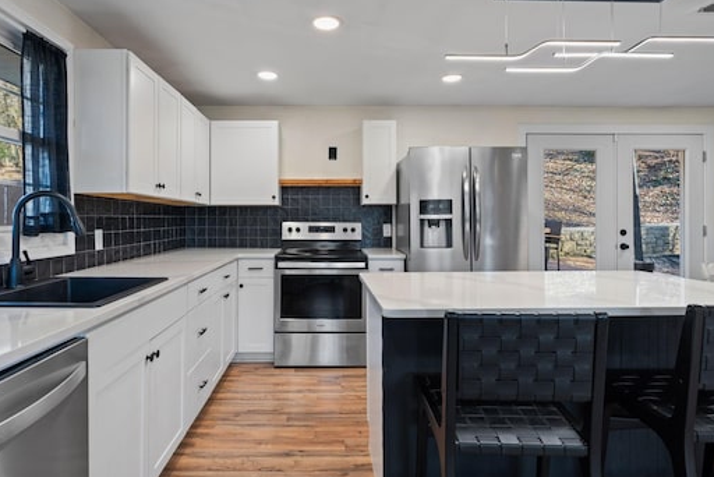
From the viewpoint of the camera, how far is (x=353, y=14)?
2.57 metres

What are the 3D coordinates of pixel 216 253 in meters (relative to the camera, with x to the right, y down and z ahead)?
(-1.20, 0.13, 3.89)

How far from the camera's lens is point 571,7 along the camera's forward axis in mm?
2582

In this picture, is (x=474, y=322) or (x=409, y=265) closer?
(x=474, y=322)

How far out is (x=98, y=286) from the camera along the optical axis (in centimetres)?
212

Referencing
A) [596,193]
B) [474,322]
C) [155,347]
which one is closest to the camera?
[474,322]

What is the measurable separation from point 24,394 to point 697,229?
5698mm

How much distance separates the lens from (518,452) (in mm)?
1343

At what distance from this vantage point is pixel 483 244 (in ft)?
12.5

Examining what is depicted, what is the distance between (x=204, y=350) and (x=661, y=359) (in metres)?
2.27

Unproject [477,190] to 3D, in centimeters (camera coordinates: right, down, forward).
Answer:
(95, -38, 377)

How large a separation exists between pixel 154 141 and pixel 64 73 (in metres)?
0.58

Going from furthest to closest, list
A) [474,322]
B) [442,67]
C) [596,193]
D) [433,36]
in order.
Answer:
1. [596,193]
2. [442,67]
3. [433,36]
4. [474,322]

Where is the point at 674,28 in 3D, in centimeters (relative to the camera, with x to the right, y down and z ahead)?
(188, -125, 291)

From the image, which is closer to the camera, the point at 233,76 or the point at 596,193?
the point at 233,76

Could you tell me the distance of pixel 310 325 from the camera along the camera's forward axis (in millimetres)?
3728

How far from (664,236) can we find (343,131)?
3372 millimetres

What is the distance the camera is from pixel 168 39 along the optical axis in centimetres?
286

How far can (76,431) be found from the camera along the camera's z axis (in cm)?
126

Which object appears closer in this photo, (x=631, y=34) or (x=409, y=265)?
(x=631, y=34)

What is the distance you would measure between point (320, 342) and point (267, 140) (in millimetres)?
1839

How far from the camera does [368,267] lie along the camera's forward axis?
381cm

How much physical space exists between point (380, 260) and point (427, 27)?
1.78 m
